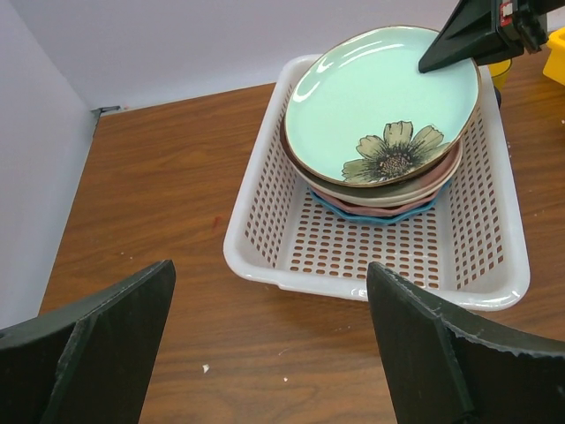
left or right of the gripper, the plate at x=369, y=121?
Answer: right
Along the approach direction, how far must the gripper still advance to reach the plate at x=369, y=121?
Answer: 25.4 centimeters
